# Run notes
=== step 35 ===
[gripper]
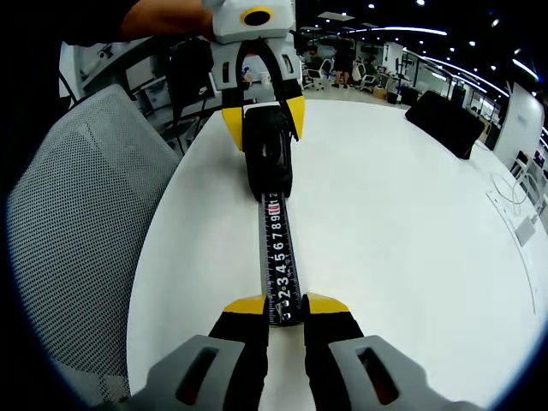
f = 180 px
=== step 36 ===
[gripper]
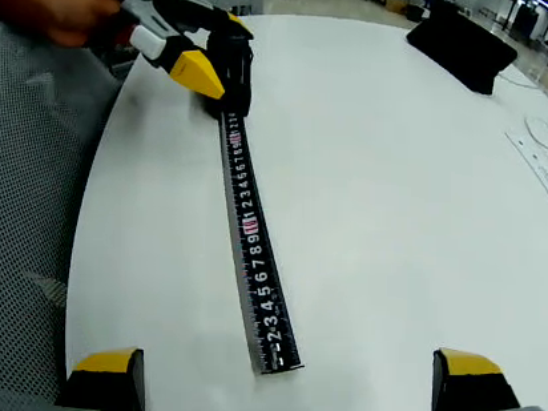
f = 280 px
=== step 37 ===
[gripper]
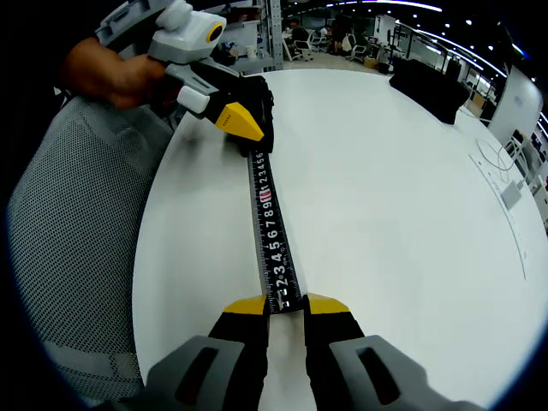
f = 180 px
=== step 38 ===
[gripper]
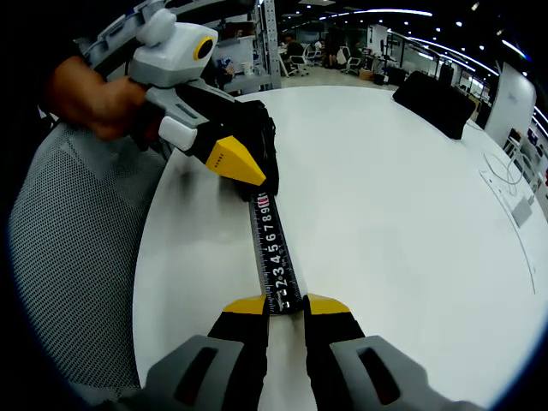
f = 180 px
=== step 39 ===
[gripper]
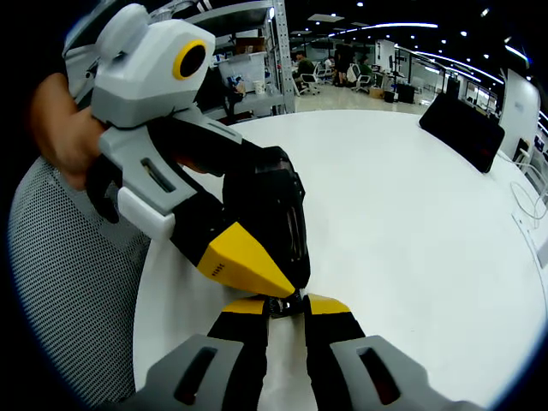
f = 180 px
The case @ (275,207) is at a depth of 0.091 m.
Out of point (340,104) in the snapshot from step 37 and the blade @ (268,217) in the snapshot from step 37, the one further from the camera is point (340,104) in the snapshot from step 37.
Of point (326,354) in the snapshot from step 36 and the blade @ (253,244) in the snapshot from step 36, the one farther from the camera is the blade @ (253,244) in the snapshot from step 36.
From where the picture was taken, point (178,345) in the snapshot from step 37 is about 0.102 m away.
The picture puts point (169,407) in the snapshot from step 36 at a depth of 0.133 m.
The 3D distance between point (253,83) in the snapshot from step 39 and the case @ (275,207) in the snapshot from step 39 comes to 1.052 m.
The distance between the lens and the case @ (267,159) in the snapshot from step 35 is 0.157 m.
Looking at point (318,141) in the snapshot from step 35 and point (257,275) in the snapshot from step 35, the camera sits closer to point (257,275) in the snapshot from step 35.
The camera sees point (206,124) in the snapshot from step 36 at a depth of 0.285 m.
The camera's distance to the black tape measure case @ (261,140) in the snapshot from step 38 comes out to 0.150 m.
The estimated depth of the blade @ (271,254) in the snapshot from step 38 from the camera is 0.134 m.
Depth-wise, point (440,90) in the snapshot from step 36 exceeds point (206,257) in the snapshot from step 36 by 0.189 m.
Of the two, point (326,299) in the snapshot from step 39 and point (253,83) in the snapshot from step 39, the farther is point (253,83) in the snapshot from step 39.
